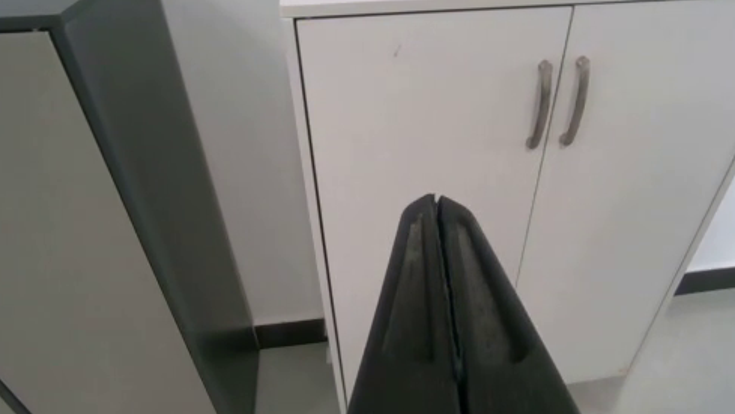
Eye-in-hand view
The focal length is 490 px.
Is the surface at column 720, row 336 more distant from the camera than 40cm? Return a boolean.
True

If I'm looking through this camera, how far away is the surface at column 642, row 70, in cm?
~41.0cm

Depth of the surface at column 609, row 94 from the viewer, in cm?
~42.1cm

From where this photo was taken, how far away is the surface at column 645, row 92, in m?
~0.423m

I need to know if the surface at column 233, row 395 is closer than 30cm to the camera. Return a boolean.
False

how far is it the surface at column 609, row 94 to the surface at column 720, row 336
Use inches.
~28.2in

